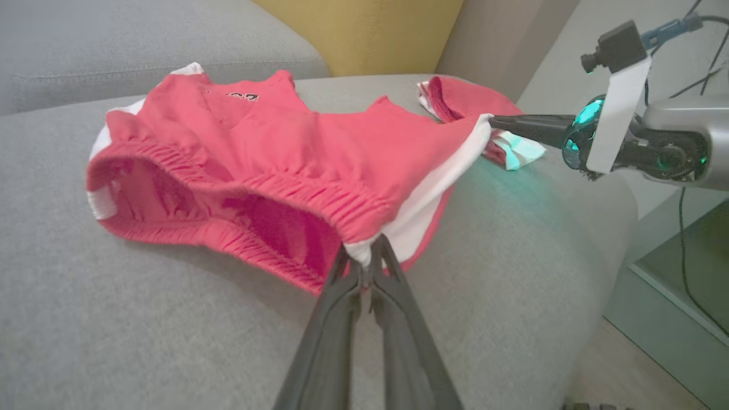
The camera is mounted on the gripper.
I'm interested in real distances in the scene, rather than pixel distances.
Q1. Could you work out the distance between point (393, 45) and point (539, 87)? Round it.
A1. 53cm

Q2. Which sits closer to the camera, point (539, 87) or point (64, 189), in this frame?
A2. point (64, 189)

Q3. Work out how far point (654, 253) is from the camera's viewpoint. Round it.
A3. 60cm

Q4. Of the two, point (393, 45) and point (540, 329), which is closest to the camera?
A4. point (540, 329)

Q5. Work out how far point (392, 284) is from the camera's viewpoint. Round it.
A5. 8cm

